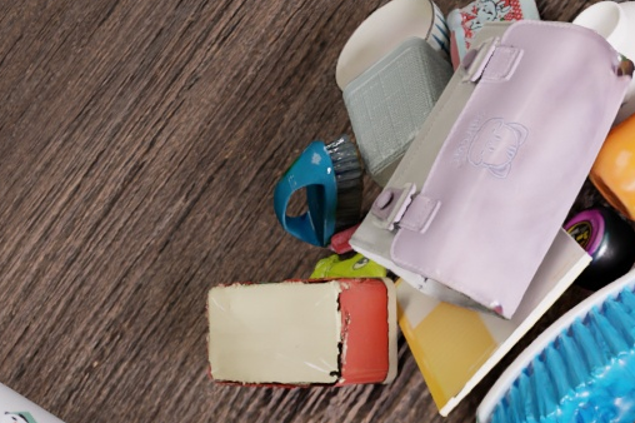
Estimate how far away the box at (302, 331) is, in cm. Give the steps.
Edges: (207, 335), (398, 330)
Physical size across the line of sight ≈ 15.2 cm
Size in the image = √((398 - 207)² + (335 - 330)²) = 191 px
Focal length ≈ 1150 px
Depth = focal length × physical size / size in the image = 1150 × 15.2 / 191 = 91.5 cm
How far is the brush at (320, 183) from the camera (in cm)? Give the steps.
Edges: (318, 141), (318, 247)
Physical size across the line of sight ≈ 8.9 cm
Size in the image = 247 - 141 = 106 px
Depth = focal length × physical size / size in the image = 1150 × 8.9 / 106 = 96.6 cm
